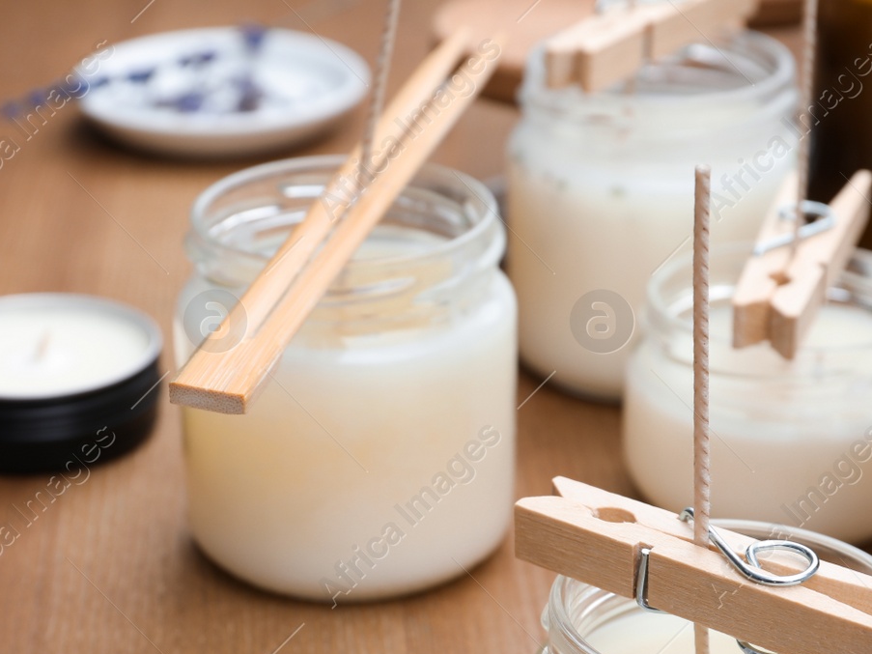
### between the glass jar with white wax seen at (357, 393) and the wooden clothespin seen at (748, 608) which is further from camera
The glass jar with white wax.

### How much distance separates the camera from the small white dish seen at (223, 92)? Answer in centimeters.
About 63.4 centimeters.

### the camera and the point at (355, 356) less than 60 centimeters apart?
Yes.

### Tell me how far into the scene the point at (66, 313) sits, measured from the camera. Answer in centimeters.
About 50.3 centimeters.

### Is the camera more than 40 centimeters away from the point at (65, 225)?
Yes.

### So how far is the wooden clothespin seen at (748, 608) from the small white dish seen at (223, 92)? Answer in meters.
About 0.342 meters.

